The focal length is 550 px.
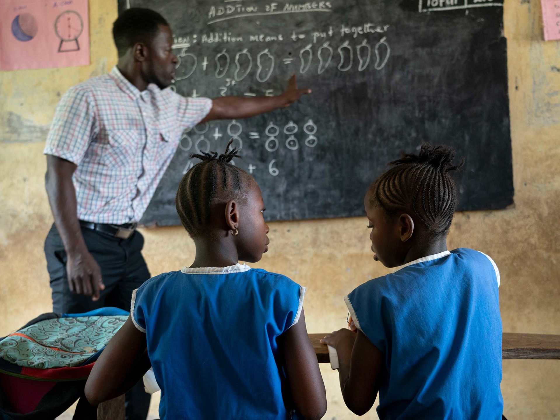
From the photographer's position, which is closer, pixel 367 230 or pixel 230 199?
pixel 230 199

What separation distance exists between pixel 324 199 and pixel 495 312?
171cm

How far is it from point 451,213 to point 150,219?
204cm

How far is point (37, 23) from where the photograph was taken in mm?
3059

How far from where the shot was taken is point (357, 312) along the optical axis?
1.15 meters

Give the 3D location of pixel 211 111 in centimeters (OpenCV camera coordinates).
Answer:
(-34, -49, 272)

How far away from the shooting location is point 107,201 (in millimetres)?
2280

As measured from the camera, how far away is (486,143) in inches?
109

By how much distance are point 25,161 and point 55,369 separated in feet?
6.88

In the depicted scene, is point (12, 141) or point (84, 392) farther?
point (12, 141)

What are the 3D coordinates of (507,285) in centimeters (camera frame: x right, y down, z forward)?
(116, 39, 281)

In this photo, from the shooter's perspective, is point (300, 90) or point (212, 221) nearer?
point (212, 221)

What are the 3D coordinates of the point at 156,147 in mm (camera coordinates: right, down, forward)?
(-558, -283, 2467)

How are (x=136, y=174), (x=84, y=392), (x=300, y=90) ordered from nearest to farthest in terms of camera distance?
(x=84, y=392), (x=136, y=174), (x=300, y=90)

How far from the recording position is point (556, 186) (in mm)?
2774

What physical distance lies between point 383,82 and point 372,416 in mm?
1758

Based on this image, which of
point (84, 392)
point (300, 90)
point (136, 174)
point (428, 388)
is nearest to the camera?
point (428, 388)

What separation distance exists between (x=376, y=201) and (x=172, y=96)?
1.60 meters

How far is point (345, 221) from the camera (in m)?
2.89

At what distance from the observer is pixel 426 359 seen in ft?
3.64

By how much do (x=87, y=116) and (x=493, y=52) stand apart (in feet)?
6.45

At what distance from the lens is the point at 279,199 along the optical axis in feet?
9.47

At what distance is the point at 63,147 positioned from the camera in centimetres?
213
